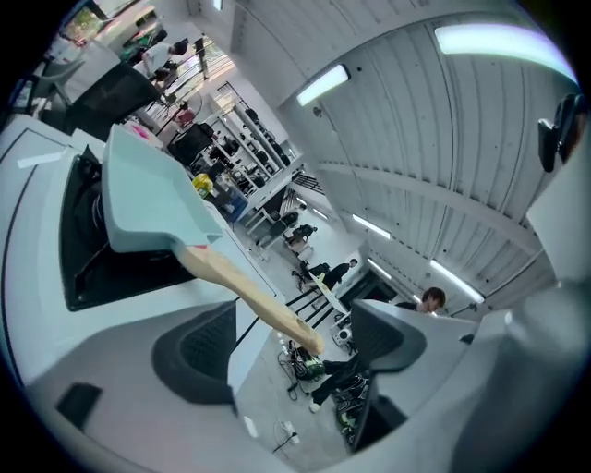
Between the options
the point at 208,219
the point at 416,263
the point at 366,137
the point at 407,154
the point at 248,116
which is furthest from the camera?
the point at 416,263

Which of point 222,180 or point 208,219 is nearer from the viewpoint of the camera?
point 208,219

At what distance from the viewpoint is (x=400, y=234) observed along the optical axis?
9.621 feet

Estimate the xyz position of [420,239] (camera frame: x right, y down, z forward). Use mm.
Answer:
(2654, 80, 2377)

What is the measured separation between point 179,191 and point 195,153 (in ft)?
8.927

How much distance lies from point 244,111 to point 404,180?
11.025 ft

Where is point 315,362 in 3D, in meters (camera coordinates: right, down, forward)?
(0.208, 1.341, 1.165)

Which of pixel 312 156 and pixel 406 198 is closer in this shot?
pixel 406 198

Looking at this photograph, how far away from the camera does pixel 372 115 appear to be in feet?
4.677

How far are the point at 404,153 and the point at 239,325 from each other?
2489 millimetres

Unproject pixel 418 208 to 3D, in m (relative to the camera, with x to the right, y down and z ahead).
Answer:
(2.157, -0.486, 1.950)

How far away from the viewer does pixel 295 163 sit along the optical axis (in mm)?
3494

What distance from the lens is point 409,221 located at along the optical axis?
2377 millimetres

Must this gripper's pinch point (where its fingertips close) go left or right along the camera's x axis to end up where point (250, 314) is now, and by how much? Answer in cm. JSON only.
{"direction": "left", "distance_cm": 12.5}

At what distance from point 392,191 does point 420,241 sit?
4.251 feet

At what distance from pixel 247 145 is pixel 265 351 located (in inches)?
142.19

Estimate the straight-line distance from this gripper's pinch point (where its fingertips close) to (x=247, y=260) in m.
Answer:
0.486

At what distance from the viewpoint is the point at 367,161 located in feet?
7.459

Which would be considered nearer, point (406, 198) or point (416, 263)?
point (406, 198)

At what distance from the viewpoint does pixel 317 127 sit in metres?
2.599

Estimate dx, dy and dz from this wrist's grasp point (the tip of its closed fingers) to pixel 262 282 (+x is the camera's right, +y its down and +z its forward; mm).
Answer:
(-137, 128, 411)

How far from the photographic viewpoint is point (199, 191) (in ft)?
1.088

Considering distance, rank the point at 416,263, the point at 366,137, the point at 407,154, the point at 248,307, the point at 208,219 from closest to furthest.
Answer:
the point at 208,219 < the point at 248,307 < the point at 407,154 < the point at 366,137 < the point at 416,263

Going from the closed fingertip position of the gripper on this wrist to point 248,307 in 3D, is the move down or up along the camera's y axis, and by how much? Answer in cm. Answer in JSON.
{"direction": "down", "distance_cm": 13.9}

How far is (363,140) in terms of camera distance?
1963mm

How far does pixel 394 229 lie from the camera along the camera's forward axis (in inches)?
118.87

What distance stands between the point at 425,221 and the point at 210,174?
120.70 inches
